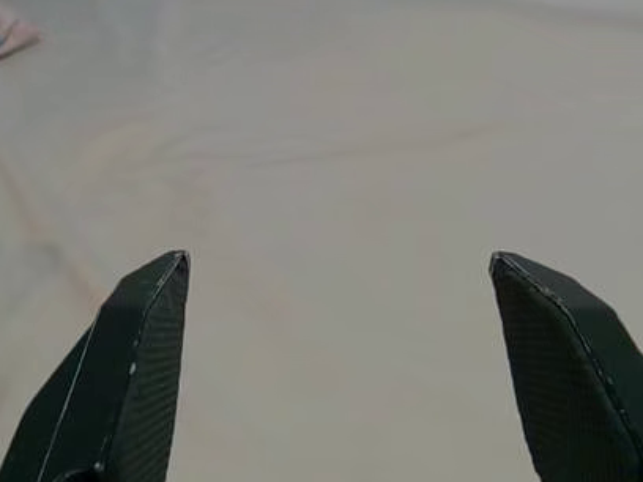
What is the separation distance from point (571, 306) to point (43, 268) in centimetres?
52.6

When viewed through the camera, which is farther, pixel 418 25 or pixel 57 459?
pixel 418 25

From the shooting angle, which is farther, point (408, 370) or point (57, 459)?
point (408, 370)

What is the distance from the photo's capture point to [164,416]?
9.0 centimetres

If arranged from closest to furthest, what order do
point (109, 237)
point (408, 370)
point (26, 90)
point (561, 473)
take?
point (561, 473)
point (408, 370)
point (109, 237)
point (26, 90)

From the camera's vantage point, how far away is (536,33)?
0.841 metres

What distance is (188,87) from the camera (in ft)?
2.467

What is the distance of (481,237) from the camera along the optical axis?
1.905ft

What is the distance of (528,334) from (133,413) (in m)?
0.058

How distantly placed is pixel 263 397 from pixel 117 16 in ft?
2.054

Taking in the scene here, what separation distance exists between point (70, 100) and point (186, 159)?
194mm

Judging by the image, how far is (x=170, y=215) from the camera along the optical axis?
0.591 m

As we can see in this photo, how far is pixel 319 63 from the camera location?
78.2 cm

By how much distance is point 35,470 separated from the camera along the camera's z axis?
0.067 m

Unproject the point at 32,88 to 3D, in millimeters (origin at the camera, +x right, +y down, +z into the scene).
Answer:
(-349, -183, 746)

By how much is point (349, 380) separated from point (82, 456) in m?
0.418

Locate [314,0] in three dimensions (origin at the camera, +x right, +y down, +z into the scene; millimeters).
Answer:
(-11, -342, 892)

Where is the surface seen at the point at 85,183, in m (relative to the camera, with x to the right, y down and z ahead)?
(-0.232, -0.057, 0.620)

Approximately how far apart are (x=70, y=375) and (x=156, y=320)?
16 mm

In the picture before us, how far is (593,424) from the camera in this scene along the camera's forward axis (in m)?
0.079

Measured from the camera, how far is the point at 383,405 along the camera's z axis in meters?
0.462

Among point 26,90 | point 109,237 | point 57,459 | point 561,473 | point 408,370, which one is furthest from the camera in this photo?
point 26,90

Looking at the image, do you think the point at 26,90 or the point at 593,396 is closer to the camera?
the point at 593,396
